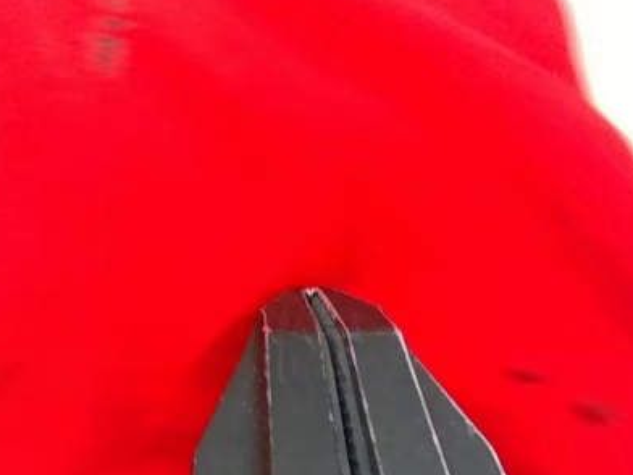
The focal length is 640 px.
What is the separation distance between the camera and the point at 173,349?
0.088 metres

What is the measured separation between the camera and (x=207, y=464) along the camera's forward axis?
0.059 meters

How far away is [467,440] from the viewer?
6.5 centimetres

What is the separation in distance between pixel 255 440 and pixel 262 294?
0.034 metres

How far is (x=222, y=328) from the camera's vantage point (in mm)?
90

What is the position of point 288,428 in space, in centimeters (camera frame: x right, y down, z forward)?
(-0.3, 1.9, 6.2)

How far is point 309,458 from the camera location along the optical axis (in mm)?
60

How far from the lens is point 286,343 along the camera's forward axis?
0.238 ft

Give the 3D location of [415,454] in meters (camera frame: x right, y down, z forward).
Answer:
(0.009, 0.021, 0.062)

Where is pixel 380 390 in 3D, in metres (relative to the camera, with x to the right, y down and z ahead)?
(0.007, 0.016, 0.068)

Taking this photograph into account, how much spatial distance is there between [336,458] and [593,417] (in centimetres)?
4.4

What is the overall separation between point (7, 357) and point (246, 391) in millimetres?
38

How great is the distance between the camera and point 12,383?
8.1 cm

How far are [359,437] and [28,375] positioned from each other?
47 mm

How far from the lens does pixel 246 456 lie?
6.0 centimetres

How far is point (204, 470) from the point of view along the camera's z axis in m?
0.059
